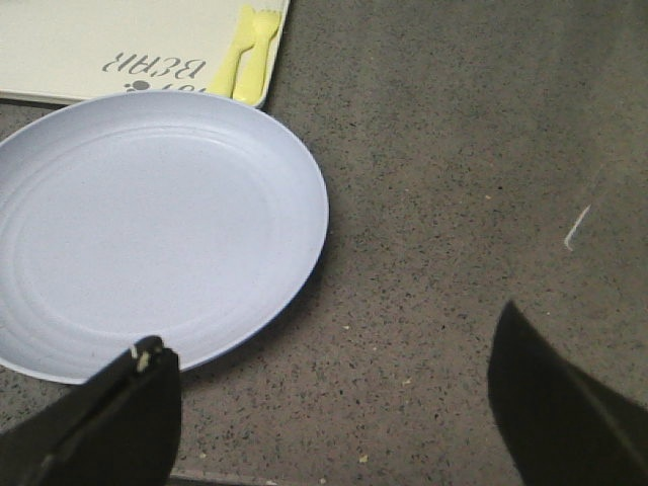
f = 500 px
Give the 3D distance separating the spot at pixel x=253, y=45 and the spot at pixel x=408, y=224.
[A] 23.5 centimeters
[B] 34.5 centimeters
Answer: [A] 23.5 centimeters
Give the 3D distance separating the spot at pixel x=463, y=243 and the spot at pixel x=415, y=53.
[A] 22.6 centimeters
[B] 13.1 centimeters
Answer: [A] 22.6 centimeters
Give the 3D distance separating the spot at pixel x=68, y=167 and the spot at pixel x=567, y=135.
[A] 25.8 centimeters
[B] 38.6 centimeters
[C] 17.2 centimeters
[D] 57.8 centimeters
Answer: [B] 38.6 centimeters
What's the camera's distance to the spot at pixel x=567, y=135?
[A] 41.4 centimeters
[B] 9.8 centimeters
[C] 85.1 centimeters
[D] 20.1 centimeters
Answer: [A] 41.4 centimeters
Is the spot at pixel x=154, y=207 more than 16 centimeters from where the picture was taken?
[A] No
[B] Yes
Answer: [B] Yes
